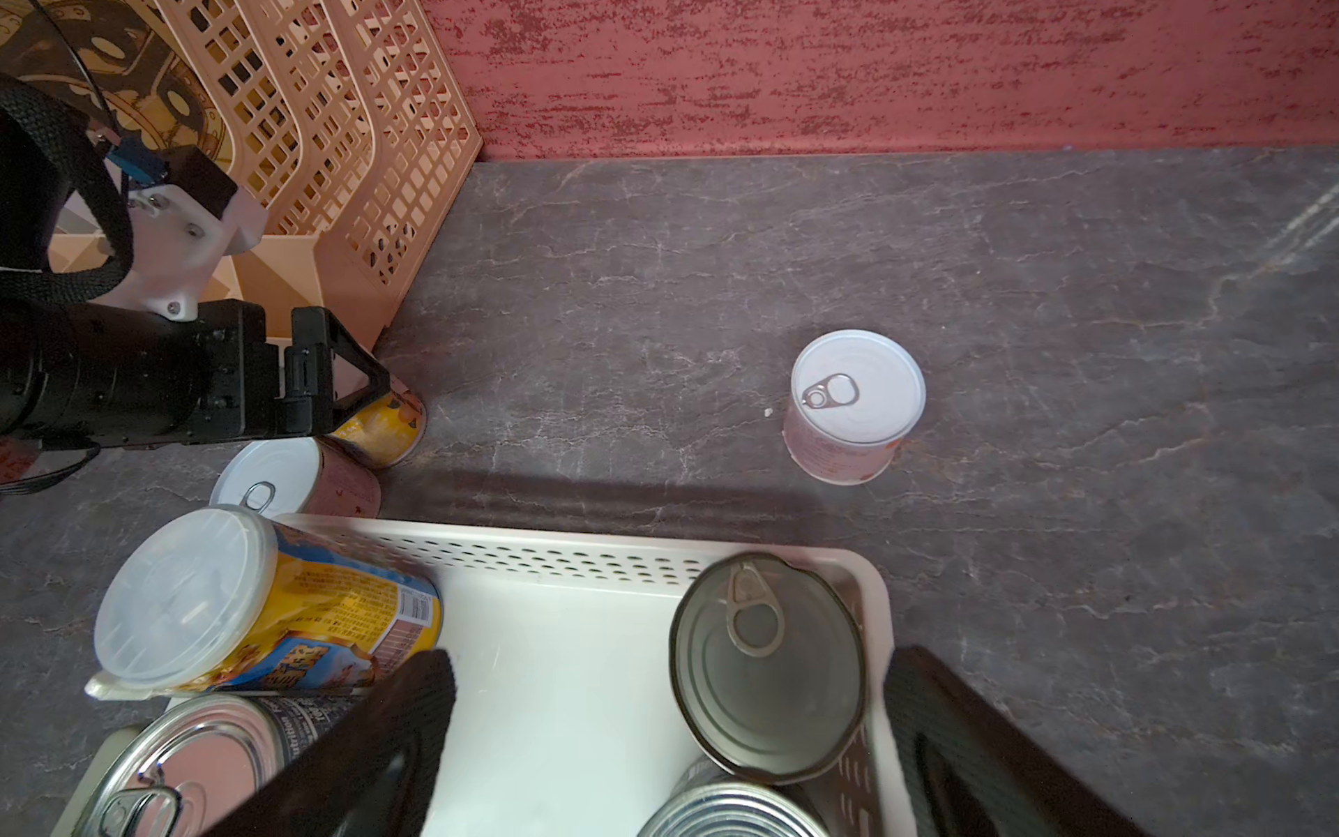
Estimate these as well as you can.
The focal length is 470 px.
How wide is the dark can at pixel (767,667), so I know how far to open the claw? 0.074 m
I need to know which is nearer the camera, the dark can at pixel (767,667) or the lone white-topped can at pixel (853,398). the dark can
